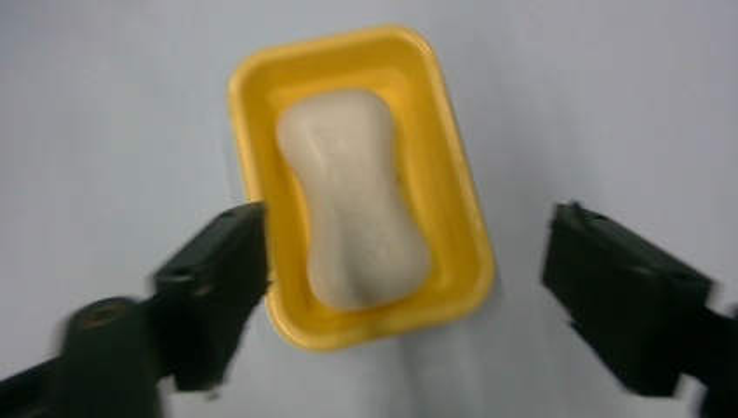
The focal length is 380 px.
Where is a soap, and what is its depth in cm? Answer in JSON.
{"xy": [357, 201], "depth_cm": 14.9}
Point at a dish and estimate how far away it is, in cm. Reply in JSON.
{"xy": [253, 112], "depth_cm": 16.6}
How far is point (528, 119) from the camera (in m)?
0.203
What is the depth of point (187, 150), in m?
0.192
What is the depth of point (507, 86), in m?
0.206
